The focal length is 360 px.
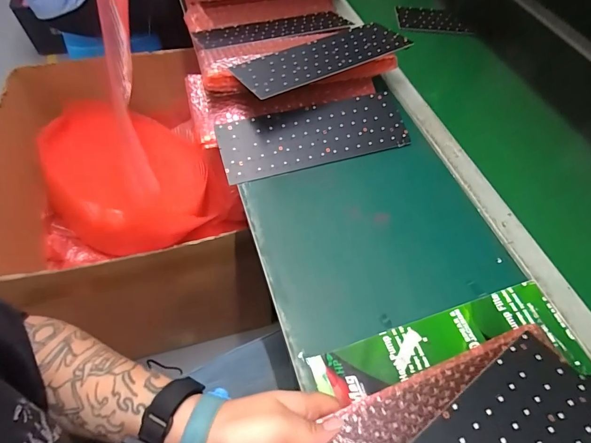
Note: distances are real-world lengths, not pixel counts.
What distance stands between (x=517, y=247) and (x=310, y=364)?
1.006 feet

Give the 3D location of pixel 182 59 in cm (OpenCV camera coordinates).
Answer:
(-30.0, -43.1, 95.6)

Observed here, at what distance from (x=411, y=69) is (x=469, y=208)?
0.826 m

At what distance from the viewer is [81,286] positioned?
0.641 m

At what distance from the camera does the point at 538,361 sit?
338mm

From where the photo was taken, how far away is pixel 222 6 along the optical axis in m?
0.697

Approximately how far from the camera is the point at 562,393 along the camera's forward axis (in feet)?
1.044

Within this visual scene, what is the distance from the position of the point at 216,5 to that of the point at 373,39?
32.7 cm

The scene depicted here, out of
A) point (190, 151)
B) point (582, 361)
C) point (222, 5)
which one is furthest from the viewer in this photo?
point (190, 151)

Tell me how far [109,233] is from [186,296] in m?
0.290

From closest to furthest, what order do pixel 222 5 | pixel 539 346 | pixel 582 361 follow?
pixel 539 346 → pixel 582 361 → pixel 222 5

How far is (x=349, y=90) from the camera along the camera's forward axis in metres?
0.564

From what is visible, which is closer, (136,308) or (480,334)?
(480,334)

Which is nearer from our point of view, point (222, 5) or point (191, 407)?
point (191, 407)

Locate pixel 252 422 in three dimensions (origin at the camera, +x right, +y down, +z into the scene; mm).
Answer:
(-33, 153, 273)

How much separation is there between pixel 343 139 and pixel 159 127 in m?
0.649

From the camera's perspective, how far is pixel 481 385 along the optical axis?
12.37 inches

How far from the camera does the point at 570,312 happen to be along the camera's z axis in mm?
412

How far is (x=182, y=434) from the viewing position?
0.920 ft

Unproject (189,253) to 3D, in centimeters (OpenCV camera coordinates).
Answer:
(-18.7, 5.7, 63.2)

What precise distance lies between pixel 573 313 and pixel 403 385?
236 millimetres

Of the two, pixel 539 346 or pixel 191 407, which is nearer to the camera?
pixel 191 407

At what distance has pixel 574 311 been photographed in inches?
16.23
